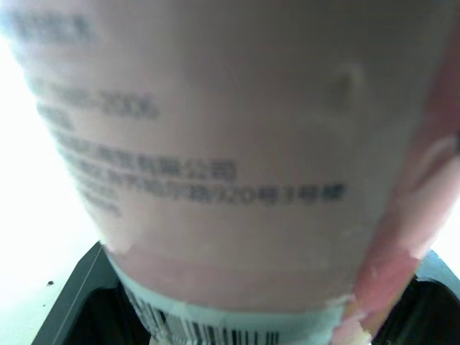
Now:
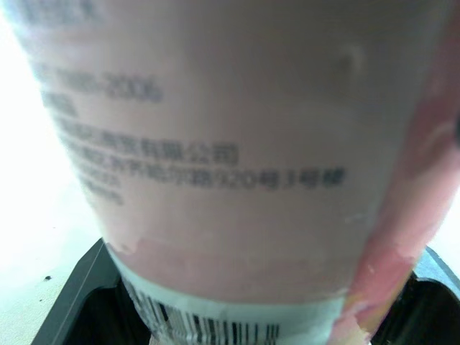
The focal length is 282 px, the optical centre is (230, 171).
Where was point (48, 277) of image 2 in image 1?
[51, 282]
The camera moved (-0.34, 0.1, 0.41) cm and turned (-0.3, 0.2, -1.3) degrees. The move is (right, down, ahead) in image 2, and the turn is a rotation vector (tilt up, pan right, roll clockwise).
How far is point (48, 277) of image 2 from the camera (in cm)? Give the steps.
In image 1: (51, 282)
Lens distortion: small
Corrected for the turn = (51, 282) rotated by (0.3, -0.2, 1.3) degrees = (48, 276)
Shift in y = 276 − 277 = -1 px, too small to triangulate
Depth ≈ 10.2 cm
